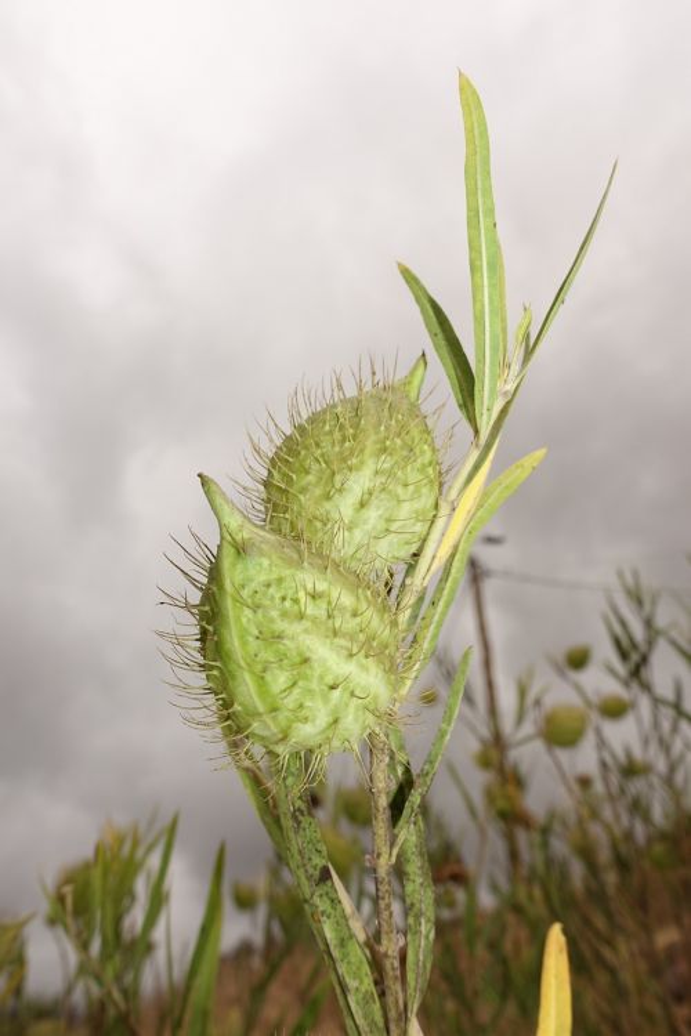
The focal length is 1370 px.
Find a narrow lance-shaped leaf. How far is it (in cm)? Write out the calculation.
Position in the image: (484, 259)
Edges: (462, 73), (487, 427)
Size in pixels = sqrt((487 - 462)^2 + (427 - 73)^2) = 355 px
True size ≈ 7.9 cm
Depth = focal length * true size / size in pixels = 1370 * 7.9 / 355 = 30.5 cm
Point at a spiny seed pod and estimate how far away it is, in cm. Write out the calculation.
Position in the image: (292, 641)
Edges: (203, 475), (355, 746)
Size in pixels = sqrt((355 - 203)^2 + (746 - 475)^2) = 311 px
True size ≈ 6.0 cm
Depth = focal length * true size / size in pixels = 1370 * 6.0 / 311 = 26.4 cm
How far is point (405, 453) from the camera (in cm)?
30.5
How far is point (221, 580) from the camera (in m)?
0.26
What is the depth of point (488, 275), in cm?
30.7
